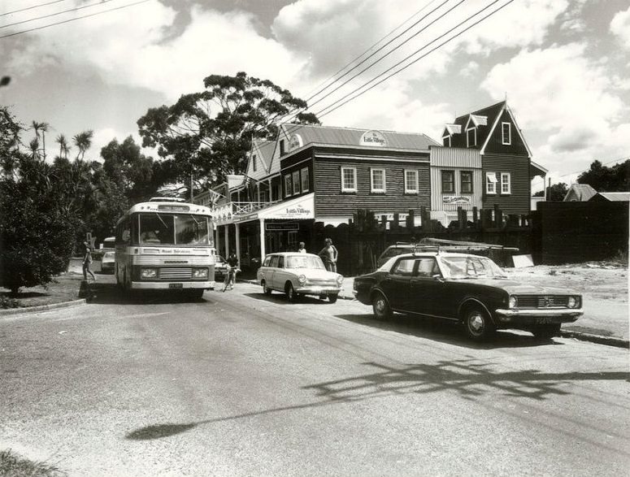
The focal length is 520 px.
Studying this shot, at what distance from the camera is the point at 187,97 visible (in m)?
48.7

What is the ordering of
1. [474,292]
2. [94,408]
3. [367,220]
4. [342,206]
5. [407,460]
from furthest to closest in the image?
1. [342,206]
2. [367,220]
3. [474,292]
4. [94,408]
5. [407,460]

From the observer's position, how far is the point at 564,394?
582 cm

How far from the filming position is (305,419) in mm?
4980

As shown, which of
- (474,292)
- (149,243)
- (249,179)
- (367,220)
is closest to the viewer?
(474,292)

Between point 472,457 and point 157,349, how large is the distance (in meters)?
5.72

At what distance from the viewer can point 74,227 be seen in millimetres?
17156

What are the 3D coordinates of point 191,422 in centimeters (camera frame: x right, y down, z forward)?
(-117, 174, 494)

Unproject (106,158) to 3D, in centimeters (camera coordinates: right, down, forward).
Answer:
(-2856, -1100, 7119)

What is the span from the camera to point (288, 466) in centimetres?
394

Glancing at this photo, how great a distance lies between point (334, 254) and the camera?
21047mm

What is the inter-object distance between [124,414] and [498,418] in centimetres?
367

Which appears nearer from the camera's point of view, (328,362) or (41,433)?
(41,433)

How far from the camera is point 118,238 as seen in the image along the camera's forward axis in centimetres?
1875

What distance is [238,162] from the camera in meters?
49.0

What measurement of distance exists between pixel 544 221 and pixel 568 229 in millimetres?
1361

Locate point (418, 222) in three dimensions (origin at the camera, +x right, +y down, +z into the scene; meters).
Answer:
(6.11, -0.96, 30.84)

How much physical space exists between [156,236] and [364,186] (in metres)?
18.3

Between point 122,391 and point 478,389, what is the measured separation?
4111mm

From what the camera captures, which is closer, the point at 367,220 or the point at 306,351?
the point at 306,351

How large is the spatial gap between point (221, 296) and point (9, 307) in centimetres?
669

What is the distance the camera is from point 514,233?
26766 millimetres
